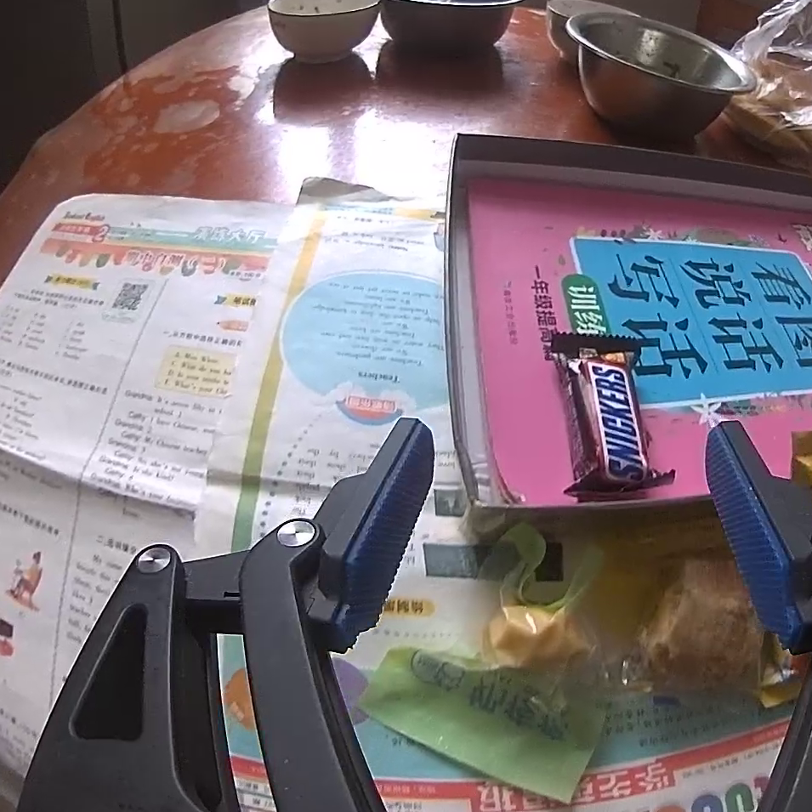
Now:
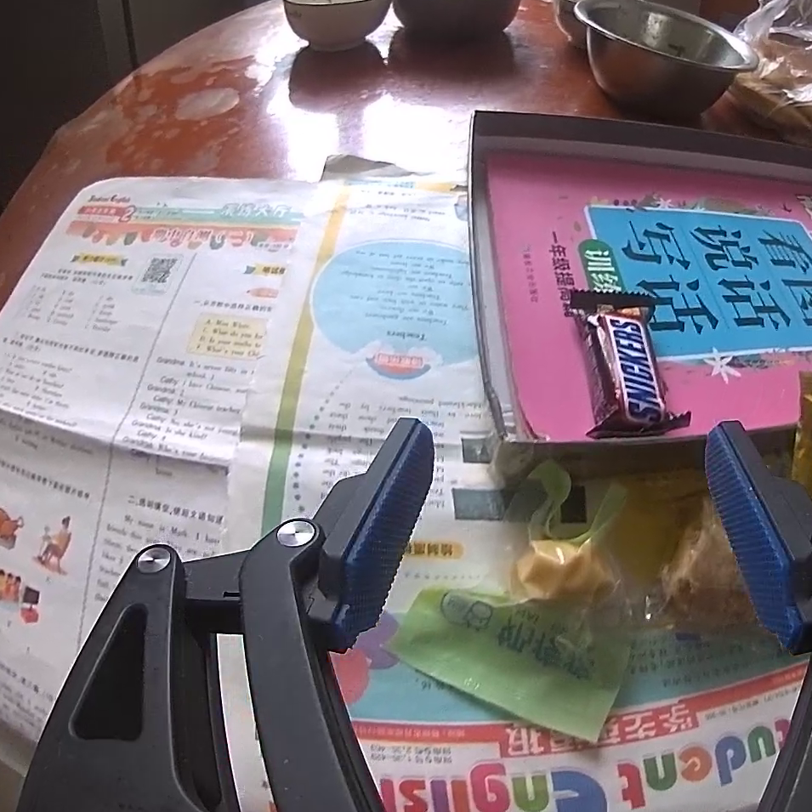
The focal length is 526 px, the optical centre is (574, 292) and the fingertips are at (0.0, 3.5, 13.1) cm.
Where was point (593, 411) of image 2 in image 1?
[572, 466]
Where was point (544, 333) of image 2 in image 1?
[522, 379]
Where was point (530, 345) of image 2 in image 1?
[507, 391]
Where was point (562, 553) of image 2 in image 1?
[534, 622]
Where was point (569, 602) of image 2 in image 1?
[542, 668]
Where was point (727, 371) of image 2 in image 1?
[715, 418]
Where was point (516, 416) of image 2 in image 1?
[490, 468]
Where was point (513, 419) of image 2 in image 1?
[488, 471]
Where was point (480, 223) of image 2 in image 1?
[460, 254]
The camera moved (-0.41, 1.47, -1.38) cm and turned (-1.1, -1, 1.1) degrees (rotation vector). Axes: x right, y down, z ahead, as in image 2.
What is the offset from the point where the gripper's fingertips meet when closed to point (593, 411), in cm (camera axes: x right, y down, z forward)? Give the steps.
In image 1: (572, 466)
Lens distortion: too large to triangulate
Depth ~ 21.3 cm
Right of the camera = (x - centre x) * depth / focal length = (593 - 574) * 21.3 / 526 = 0.8 cm
Down from the camera = (y - centre y) * depth / focal length = (411 - 292) * 21.3 / 526 = 4.8 cm
From the fingertips = (right, down, depth) - fingertips = (0.8, 4.8, 21.3) - (0.0, 3.5, 13.1) = (0.8, 1.3, 8.2) cm
Between the fingers? no
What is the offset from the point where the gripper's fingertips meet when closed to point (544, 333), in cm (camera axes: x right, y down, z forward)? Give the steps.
In image 1: (522, 379)
Lens distortion: small
Corrected for the turn = (522, 379) rotated by (1.1, 1, -1.1) degrees = (533, 369)
Parallax in y = 369 - 333 = 36 px
Pixels from centre = 369 - 292 = 77 px
Depth = (focal length * move down - pixels from centre * move ahead) / parallax = (526 * 1.47 - 77 * (-1.38)) / 36 = (773.22 - (-106.26)) / 36 = 879.48 / 36 = 24.4 cm
Right of the camera = (x - centre x) * depth / focal length = (544 - 574) * 24.4 / 526 = -1.4 cm
Down from the camera = (y - centre y) * depth / focal length = (333 - 292) * 24.4 / 526 = 1.9 cm
From the fingertips = (right, down, depth) - fingertips = (-1.4, 1.9, 24.4) - (0.0, 3.5, 13.1) = (-1.4, -1.6, 11.3) cm
Between the fingers? no
